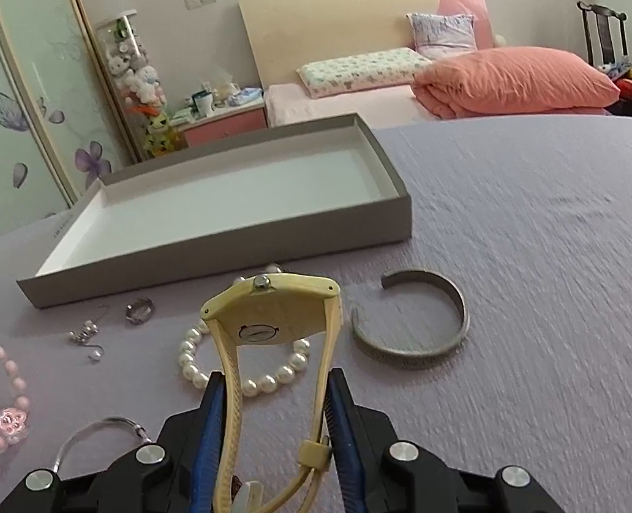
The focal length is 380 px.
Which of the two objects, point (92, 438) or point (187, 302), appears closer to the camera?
point (92, 438)

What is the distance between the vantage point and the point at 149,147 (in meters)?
1.922

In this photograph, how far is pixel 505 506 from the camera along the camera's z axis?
5.4 cm

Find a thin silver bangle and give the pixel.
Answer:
(101, 428)

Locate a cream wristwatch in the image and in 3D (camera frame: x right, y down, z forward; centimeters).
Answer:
(272,312), at (-1.4, 1.8, 12.4)

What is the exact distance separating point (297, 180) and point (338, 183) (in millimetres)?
41

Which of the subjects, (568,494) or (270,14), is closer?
(568,494)

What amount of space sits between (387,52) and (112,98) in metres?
1.572

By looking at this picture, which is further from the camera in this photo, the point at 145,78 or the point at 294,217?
the point at 145,78

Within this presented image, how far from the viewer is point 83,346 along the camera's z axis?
0.722ft

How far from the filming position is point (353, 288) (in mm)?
223

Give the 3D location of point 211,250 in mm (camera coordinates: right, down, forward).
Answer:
(-68, -4, 241)

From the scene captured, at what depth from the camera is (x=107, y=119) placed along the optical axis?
1.787m

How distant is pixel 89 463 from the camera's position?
148mm

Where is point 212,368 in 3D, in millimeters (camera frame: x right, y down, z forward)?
(-55, 60, 190)

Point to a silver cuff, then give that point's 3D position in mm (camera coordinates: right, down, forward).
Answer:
[413,330], at (51, 38, 191)

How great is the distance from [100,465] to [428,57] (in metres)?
2.089

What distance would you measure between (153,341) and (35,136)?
147.2cm

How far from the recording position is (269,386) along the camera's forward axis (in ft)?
0.564

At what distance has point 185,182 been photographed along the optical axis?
39.7cm
